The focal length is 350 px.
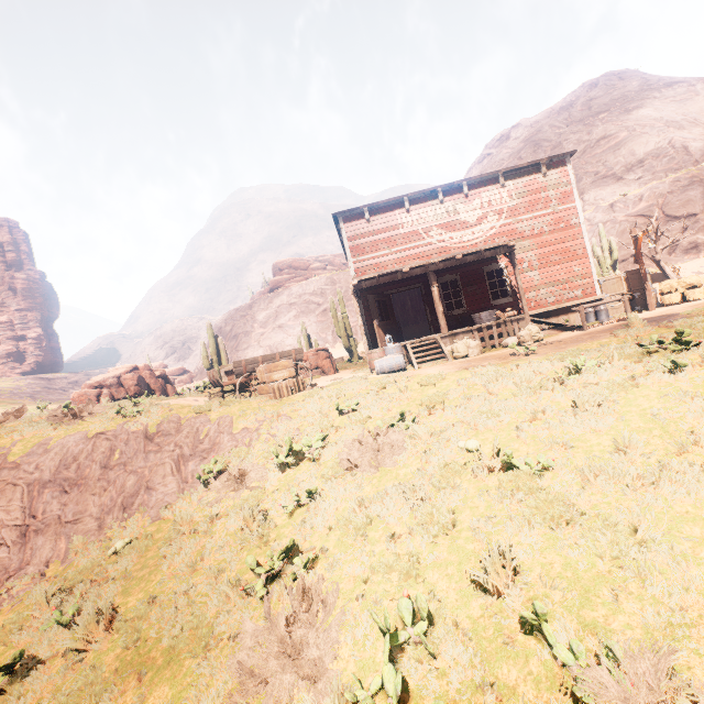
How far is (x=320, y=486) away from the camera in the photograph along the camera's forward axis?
21.6ft

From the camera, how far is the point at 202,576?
5.32 m

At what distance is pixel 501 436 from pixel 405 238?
37.2ft

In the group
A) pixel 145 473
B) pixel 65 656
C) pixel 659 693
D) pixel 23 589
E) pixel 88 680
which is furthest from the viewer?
pixel 145 473

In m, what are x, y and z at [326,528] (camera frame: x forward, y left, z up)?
(5.46, 0.40, -2.74)

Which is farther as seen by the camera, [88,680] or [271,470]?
[271,470]

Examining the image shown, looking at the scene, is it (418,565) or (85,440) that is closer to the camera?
(418,565)

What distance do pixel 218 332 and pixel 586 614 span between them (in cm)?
6123

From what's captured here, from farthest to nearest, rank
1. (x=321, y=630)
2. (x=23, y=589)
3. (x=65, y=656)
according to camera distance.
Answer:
(x=23, y=589) > (x=65, y=656) > (x=321, y=630)

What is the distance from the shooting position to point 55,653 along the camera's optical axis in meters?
4.77

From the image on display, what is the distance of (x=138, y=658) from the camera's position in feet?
14.3

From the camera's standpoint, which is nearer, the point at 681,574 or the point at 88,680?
the point at 681,574

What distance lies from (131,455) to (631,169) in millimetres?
46776

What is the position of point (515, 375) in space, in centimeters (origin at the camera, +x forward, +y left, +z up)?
(812, -377, -55)

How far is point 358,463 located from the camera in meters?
6.61

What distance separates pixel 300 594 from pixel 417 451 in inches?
128

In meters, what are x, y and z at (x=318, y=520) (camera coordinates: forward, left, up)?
(5.60, 0.53, -2.69)

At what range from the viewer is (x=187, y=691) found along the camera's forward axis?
12.2 ft

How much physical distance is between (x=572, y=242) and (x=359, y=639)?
16.6 m

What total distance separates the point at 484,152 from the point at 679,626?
228ft

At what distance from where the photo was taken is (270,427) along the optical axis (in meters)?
9.34

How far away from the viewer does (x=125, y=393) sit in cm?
1614

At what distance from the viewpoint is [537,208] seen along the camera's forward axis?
1502 cm
